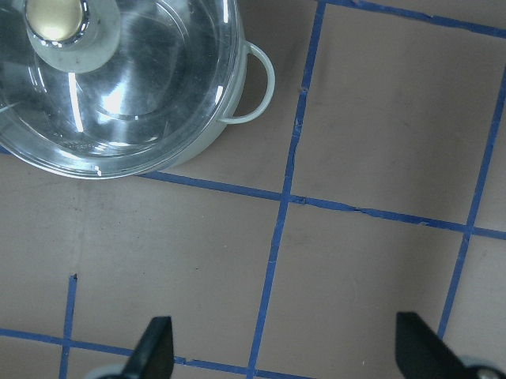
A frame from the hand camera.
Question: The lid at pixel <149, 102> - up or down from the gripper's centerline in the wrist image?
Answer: up

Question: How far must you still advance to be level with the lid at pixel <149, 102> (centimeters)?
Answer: ~22.4 centimetres

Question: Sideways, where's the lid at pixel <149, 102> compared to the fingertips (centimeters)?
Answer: 11.8 centimetres to the left

